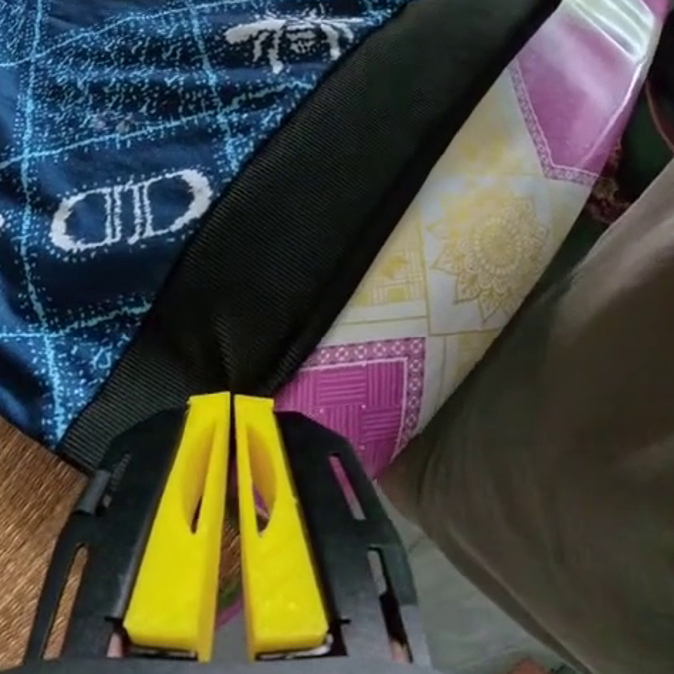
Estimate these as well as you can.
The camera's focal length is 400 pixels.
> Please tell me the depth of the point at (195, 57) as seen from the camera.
7.9 inches
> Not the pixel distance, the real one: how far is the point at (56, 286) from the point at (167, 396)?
3.2 inches
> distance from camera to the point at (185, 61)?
7.8 inches
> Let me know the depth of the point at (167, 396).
6.7 inches
